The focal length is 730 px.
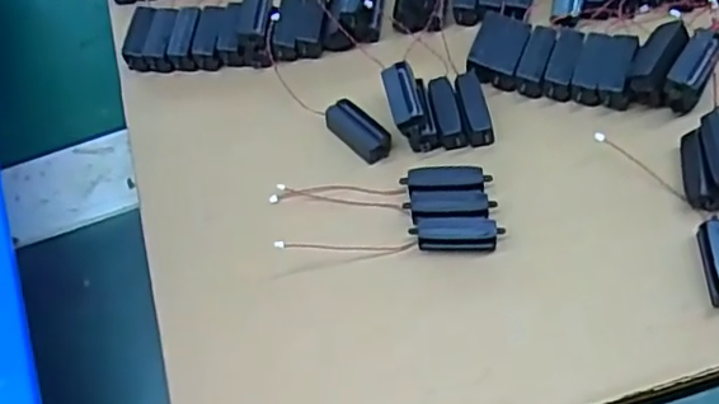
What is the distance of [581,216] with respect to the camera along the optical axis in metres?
0.26

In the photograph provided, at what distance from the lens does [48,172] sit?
0.32m

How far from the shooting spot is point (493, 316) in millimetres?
245

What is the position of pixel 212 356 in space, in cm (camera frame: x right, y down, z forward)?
(-5.0, 5.3, 25.1)

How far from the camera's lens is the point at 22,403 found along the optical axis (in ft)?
0.72

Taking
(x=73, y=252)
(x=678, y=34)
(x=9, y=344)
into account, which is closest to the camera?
(x=9, y=344)

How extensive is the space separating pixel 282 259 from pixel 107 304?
72 millimetres

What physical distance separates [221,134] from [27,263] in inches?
3.64

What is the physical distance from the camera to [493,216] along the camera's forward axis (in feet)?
0.85

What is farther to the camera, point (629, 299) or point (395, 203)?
point (395, 203)

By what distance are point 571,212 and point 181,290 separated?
0.468ft

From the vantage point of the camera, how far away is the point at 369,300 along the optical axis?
0.831 ft

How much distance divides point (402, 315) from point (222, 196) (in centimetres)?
8.5

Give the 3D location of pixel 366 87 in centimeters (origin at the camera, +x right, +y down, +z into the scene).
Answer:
(0.3, -4.7, 29.7)

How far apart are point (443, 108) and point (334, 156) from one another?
0.05m

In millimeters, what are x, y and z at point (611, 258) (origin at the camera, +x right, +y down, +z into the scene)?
(86, 19, 251)

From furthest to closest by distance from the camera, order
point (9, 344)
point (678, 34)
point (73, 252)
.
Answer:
1. point (73, 252)
2. point (678, 34)
3. point (9, 344)

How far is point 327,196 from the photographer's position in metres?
0.28

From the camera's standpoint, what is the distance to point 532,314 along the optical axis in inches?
9.61

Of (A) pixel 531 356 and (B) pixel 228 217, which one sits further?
(B) pixel 228 217

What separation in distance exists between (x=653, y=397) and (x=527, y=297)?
0.05 meters

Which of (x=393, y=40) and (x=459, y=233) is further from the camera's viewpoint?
(x=393, y=40)

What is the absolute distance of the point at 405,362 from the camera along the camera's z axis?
0.24 m
